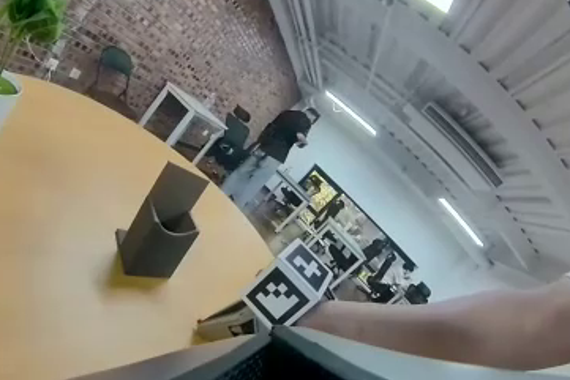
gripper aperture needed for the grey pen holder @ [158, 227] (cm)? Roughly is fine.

I'd estimate 8 centimeters.

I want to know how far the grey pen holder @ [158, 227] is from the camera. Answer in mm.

Roughly 279 millimeters.

